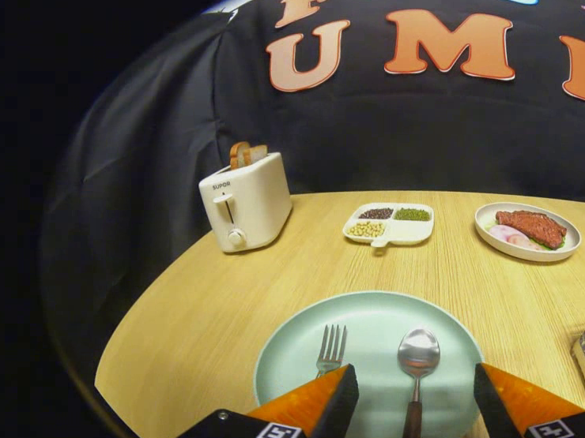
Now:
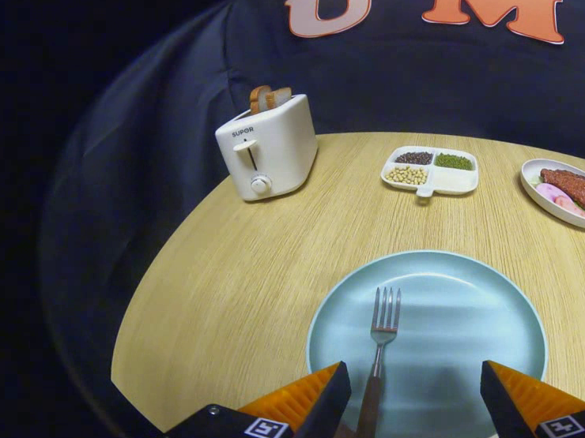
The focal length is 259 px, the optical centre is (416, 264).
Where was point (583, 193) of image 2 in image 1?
[538, 229]
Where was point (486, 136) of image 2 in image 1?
[448, 188]
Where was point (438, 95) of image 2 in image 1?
[401, 152]
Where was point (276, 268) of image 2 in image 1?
[243, 310]
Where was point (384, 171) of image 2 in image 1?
[346, 227]
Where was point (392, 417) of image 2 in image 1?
out of view
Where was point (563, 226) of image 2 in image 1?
[517, 262]
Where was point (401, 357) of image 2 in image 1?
hidden
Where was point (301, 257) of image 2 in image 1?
[265, 301]
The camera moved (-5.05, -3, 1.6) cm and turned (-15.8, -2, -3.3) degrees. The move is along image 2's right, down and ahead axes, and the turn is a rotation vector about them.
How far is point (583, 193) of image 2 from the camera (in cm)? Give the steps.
In image 1: (538, 229)
Lens distortion: too large to triangulate
Depth by eye ≈ 36.2 cm
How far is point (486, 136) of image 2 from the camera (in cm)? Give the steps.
In image 1: (448, 188)
Lens distortion: too large to triangulate
Depth by eye ≈ 59.9 cm
